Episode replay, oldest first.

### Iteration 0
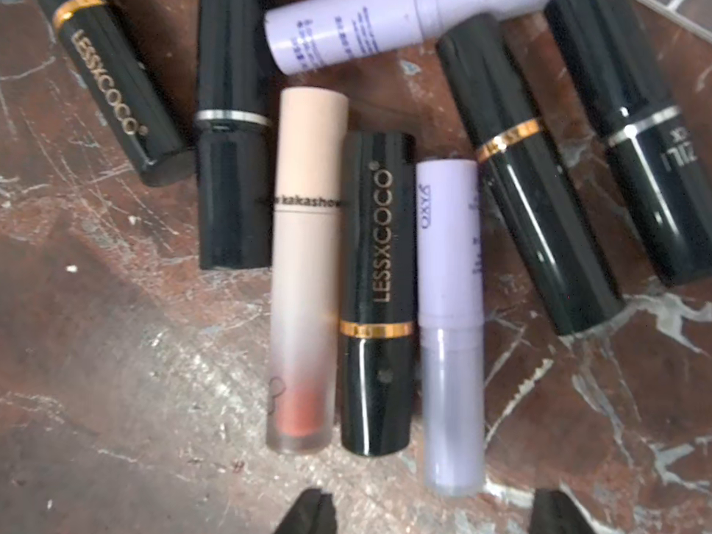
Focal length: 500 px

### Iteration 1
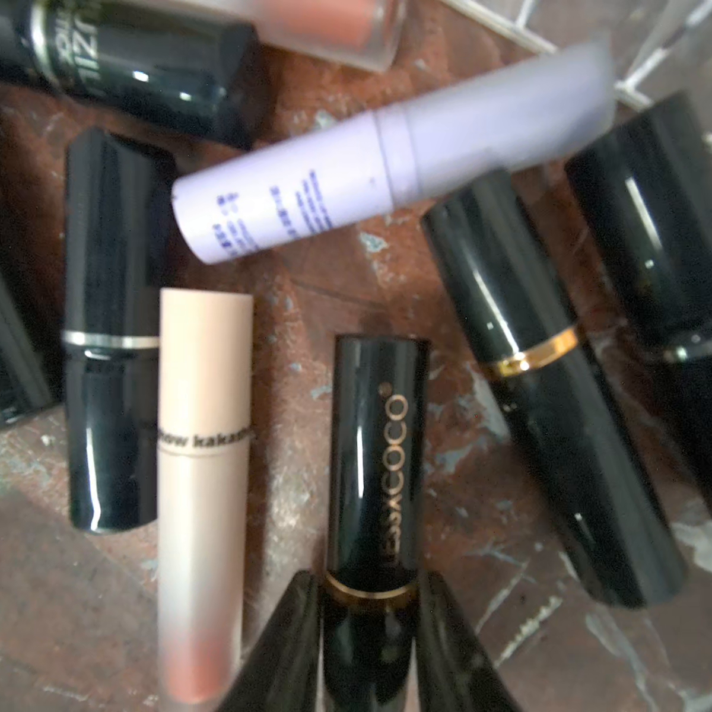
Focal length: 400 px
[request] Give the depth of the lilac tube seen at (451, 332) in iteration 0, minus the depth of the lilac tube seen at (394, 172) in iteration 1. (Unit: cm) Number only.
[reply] 5.5
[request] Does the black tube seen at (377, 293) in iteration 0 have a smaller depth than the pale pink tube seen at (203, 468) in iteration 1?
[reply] No.
